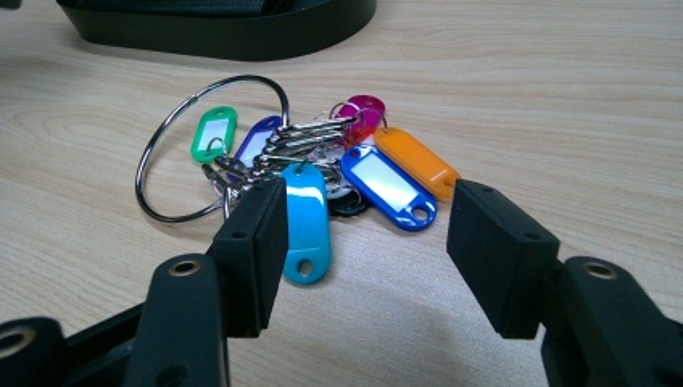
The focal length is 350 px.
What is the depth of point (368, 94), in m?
0.208
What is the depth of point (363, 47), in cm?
24.4
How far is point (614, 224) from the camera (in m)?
0.135
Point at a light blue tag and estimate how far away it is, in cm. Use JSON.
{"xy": [306, 218], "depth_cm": 13.6}
